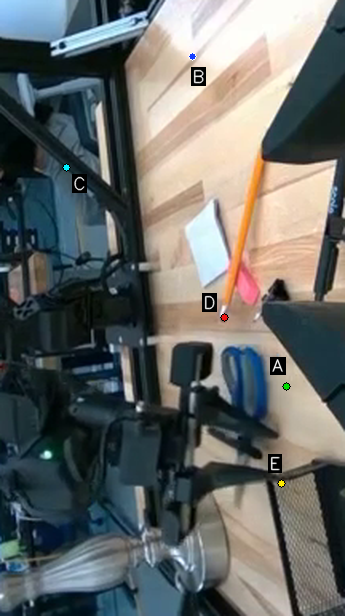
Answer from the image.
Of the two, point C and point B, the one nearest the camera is point B.
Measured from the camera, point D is 537 mm away.
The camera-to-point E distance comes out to 398 mm.
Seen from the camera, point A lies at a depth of 455 mm.
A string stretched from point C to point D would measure 362 mm.
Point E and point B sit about 440 mm from each other.
